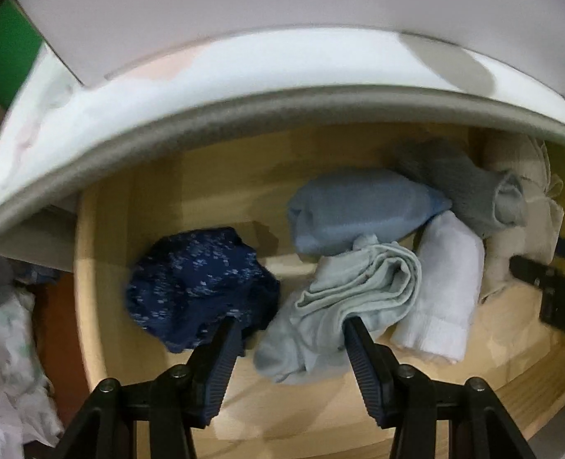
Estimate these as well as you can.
Depth of the point at column 94, row 331 from the viewer? In m, please. A rough figure will do.

0.10 metres.

Where along the depth axis is the point at column 165, row 177, counting from the camera? In m, please. A rough figure will do.

0.20 metres.

Report the depth value at the point at column 352, row 333. In m, please. A rough figure will do.

0.10 metres.

What is the depth value of the point at column 242, row 410? In m, please. A rough figure will do.

0.15 metres.

Who's farther from the camera here, the point at column 109, row 133 or the point at column 195, row 331?

The point at column 195, row 331.

Camera-to-point at column 216, row 284 range? In m, please. A rough figure will do.

0.14 metres.

